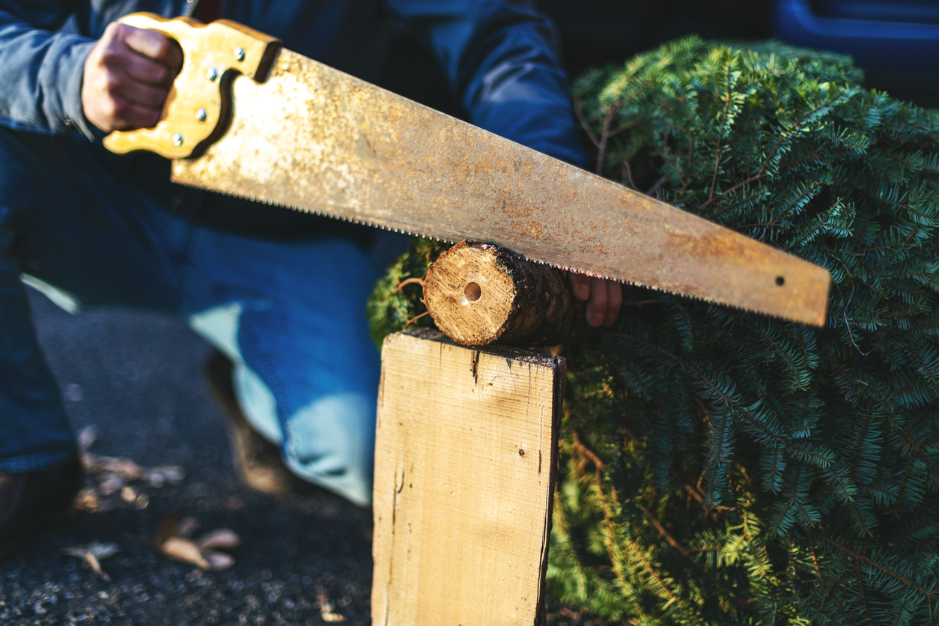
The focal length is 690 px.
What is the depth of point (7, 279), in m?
0.710
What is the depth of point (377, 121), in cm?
57.5
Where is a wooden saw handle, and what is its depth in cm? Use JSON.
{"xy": [198, 82], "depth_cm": 60.1}
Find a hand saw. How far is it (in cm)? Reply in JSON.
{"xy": [436, 177], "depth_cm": 56.4}
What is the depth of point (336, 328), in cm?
84.8
